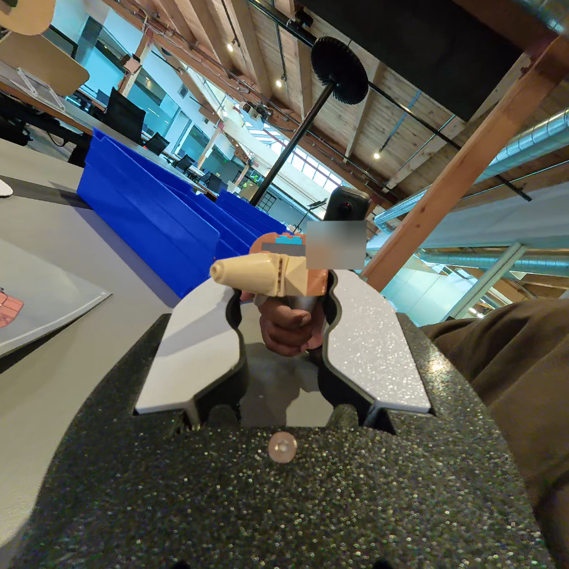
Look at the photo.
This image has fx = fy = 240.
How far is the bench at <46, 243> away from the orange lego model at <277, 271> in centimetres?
The straight-line distance between the bench at <46, 243> and the orange lego model at <277, 271> is 27.4 centimetres.

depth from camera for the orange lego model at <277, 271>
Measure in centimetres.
Seen from the camera, the orange lego model at <277, 271> lies at a depth of 9.4 centimetres.

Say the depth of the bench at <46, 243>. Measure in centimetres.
The z-distance from the camera to the bench at <46, 243> is 23.5 centimetres.

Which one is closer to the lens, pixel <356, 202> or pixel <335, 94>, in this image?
Of pixel <335, 94> and pixel <356, 202>, the one nearer the lens is pixel <356, 202>.

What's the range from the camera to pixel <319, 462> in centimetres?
Pixel <319, 462> is at a depth of 4.7 centimetres.

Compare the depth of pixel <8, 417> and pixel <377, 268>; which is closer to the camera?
Checking pixel <8, 417> against pixel <377, 268>, the one with less depth is pixel <8, 417>.

